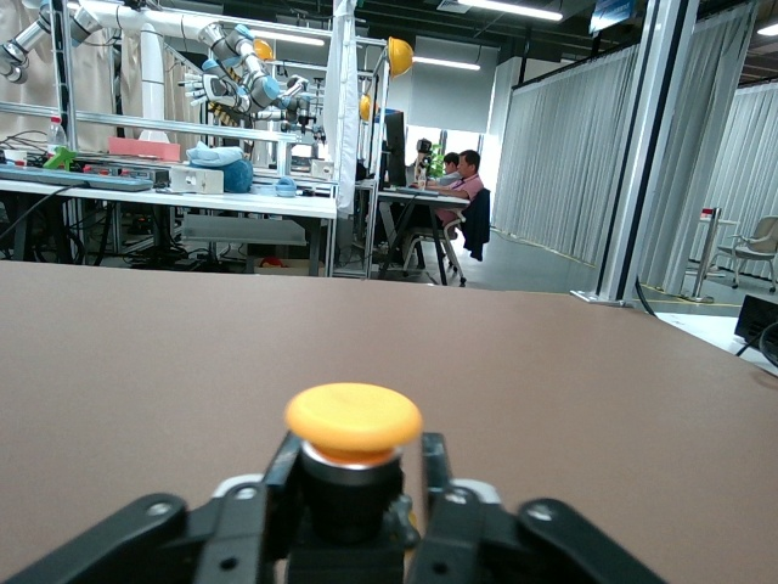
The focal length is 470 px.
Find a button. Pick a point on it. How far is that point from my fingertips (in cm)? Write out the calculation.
Where the fingertips would meet: at (363, 475), depth: about 16.4 cm
Button: at (351, 450), depth: about 12.3 cm
Forward = object depth - fingertip depth = 12.3 - 16.4 = -4.1 cm
Right of the fingertips: about 0.0 cm
Down from the fingertips: about -2.2 cm
Distance = sqrt(forward^2 + right^2 + down^2) = sqrt((-4.1)^2 + 0.0^2 + (-2.2)^2) = 4.7 cm
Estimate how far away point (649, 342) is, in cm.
47.5
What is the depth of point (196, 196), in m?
1.76
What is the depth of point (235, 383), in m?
0.30
